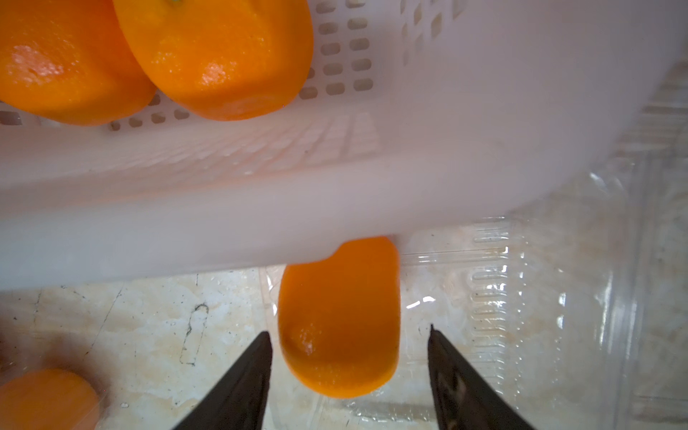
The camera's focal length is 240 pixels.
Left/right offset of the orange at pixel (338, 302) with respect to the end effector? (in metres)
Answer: left by 0.004
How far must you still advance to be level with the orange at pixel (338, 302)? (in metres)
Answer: 0.018
